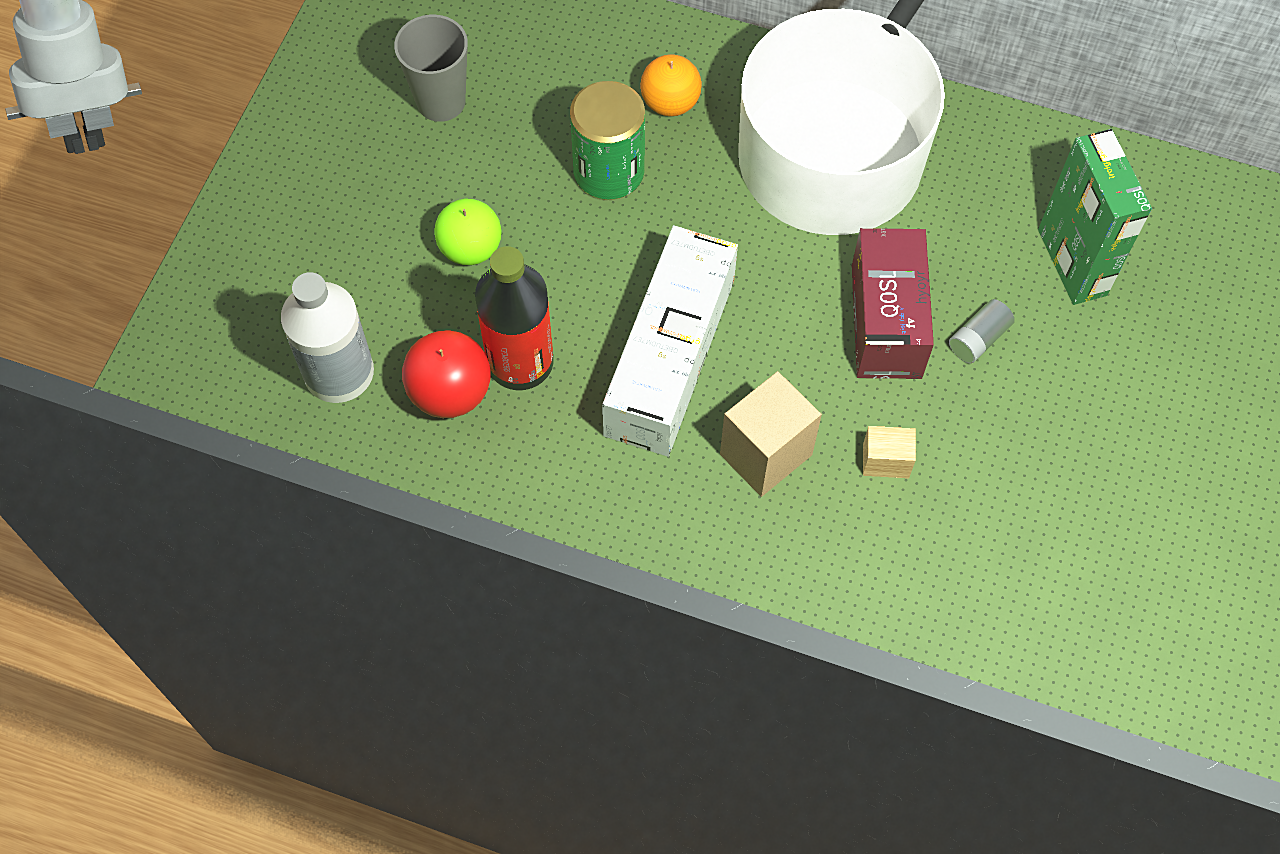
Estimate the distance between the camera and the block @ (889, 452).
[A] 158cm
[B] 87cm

A

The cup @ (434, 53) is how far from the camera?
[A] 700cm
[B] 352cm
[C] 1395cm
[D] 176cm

D

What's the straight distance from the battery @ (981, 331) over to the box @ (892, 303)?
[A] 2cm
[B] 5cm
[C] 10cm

C

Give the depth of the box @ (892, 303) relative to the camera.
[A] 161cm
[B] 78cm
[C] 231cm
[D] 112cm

A

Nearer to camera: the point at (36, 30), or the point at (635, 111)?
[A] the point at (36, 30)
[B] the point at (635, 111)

A

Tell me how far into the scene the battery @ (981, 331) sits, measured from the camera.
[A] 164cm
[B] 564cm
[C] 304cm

A

